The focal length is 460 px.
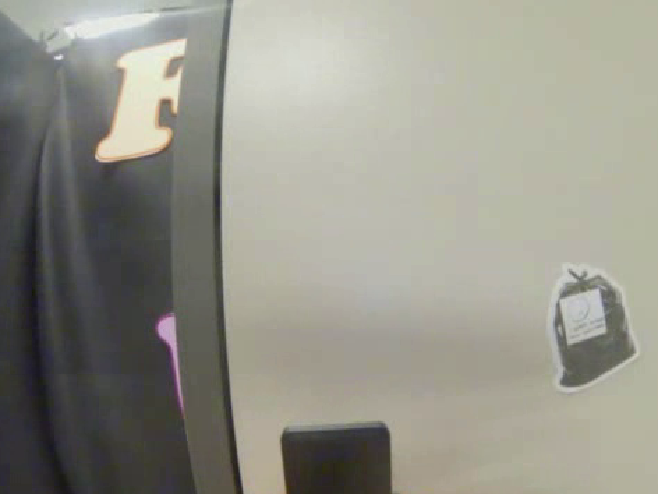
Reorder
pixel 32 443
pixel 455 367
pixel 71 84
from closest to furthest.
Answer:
pixel 455 367
pixel 32 443
pixel 71 84

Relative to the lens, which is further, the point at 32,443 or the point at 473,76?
the point at 32,443

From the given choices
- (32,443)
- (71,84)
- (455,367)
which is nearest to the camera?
(455,367)

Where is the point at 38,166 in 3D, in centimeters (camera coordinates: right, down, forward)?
(-55.2, -19.8, 73.8)

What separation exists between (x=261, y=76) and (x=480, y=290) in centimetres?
12.0

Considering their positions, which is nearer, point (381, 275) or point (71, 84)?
point (381, 275)

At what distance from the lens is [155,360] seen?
0.626 metres

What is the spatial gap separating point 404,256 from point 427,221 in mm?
16

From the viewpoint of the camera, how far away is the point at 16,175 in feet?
2.279

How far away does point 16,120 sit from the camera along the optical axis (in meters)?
0.702

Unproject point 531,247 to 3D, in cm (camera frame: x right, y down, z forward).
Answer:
(7.2, -0.2, 15.3)

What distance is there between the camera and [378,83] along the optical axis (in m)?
0.162

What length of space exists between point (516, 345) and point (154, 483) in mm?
672

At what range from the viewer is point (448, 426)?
0.141 meters

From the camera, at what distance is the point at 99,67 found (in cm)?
77.5

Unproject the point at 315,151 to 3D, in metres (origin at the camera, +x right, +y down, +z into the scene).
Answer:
(-0.005, -0.038, 0.156)

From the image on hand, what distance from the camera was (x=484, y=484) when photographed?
5.42 inches

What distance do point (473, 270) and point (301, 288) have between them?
0.058 m

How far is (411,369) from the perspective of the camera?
14.4 centimetres

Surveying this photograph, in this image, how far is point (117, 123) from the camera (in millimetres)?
718

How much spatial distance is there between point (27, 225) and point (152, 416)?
453 mm

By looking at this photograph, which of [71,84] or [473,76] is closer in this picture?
[473,76]

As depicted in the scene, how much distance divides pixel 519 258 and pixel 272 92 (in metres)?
0.112
